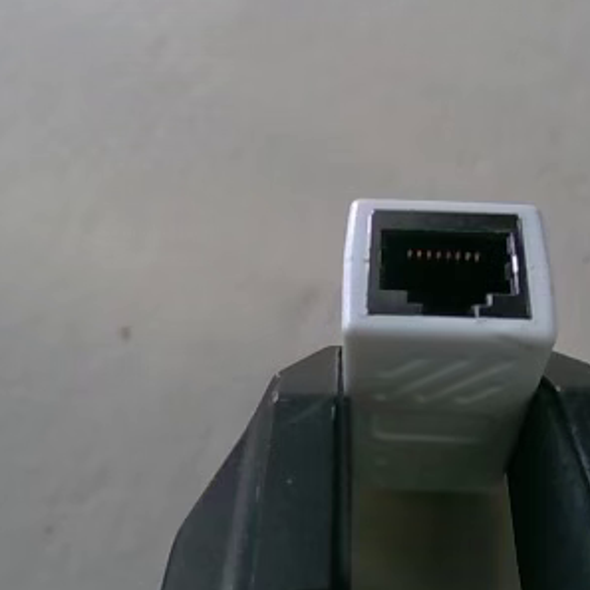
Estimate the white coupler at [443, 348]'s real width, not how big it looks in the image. 21 millimetres
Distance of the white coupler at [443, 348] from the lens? 78 millimetres
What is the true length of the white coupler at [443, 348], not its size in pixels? 35 millimetres
